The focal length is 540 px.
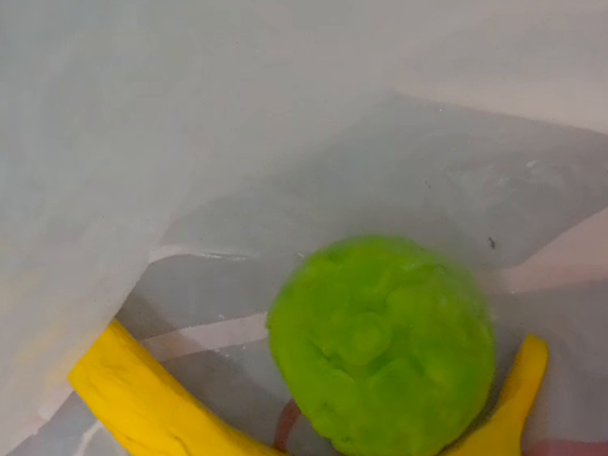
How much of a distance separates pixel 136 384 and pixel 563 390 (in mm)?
151

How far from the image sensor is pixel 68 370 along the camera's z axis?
0.694 feet

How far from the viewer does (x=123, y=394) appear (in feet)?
0.600

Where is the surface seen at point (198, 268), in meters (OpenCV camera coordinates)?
(-0.043, 0.017, 0.224)

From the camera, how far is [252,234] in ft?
0.746

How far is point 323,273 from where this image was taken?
18.7 cm

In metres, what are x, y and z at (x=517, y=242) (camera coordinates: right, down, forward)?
(0.084, 0.006, 0.209)

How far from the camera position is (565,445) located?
0.178 meters

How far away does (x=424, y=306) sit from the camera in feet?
0.568

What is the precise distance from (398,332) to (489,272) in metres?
0.058

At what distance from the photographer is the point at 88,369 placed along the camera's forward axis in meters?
0.190

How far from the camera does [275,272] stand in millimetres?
217

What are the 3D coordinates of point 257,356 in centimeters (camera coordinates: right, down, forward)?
(-1.8, 4.7, 20.5)

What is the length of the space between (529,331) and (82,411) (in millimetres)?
172

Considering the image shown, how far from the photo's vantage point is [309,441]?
0.627ft
